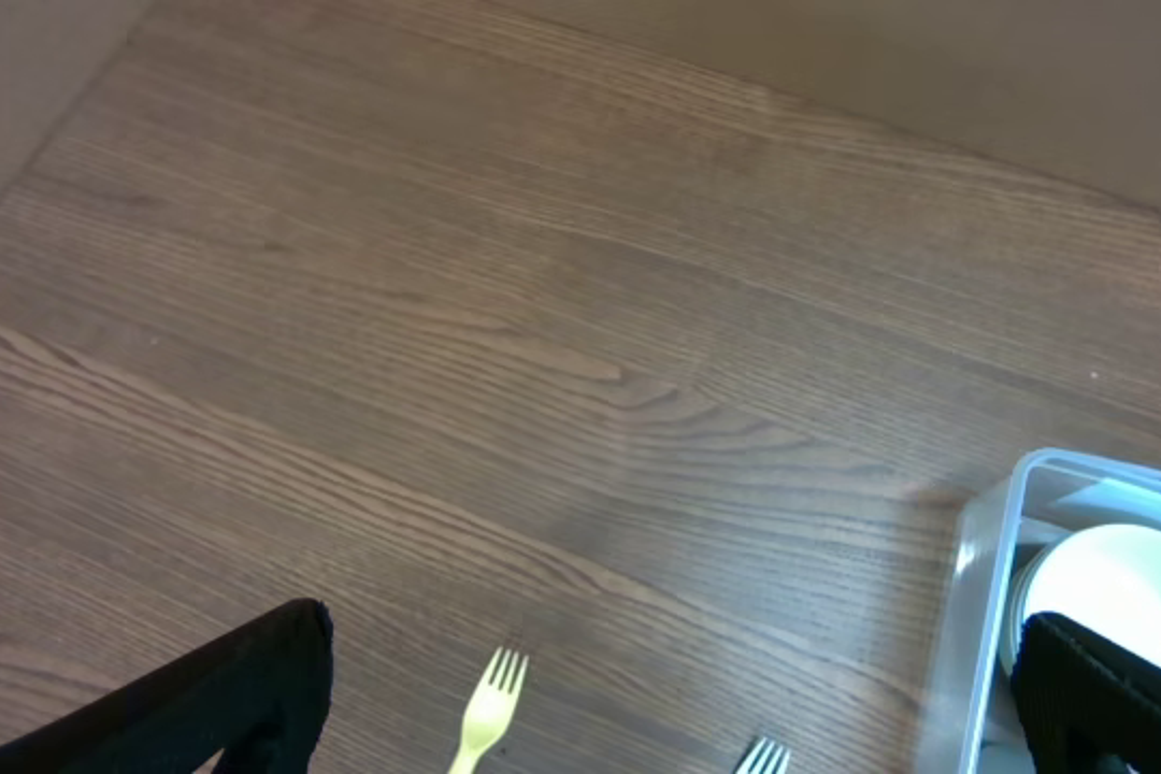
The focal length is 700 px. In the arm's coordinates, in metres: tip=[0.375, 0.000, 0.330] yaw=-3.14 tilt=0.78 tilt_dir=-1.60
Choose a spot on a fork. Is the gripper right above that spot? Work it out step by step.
Fork: pixel (493, 701)
Going straight down, the gripper lands at: (657, 628)
Offset right in the image ≈ -0.093 m
Offset up in the image ≈ -0.041 m
Image right, in the arm's axes = (cos(yaw), sin(yaw)) = (cos(-3.14), sin(-3.14)) = (-1.000, -0.002)
Image up, in the arm's axes = (-sin(yaw), cos(yaw)) = (0.002, -1.000)
Move = offset right × image right + offset up × image up = -0.093 × (-1.000, -0.002) + (-0.041) × (0.002, -1.000) = (0.093, 0.041) m
Goal = tip + move = (0.375, 0.000) + (0.093, 0.041) = (0.468, 0.041) m
Distance to move = √(0.093² + 0.041²) = 0.102 m
Lined up (within 0.02 m)? 0.102 ≥ 0.02, so no
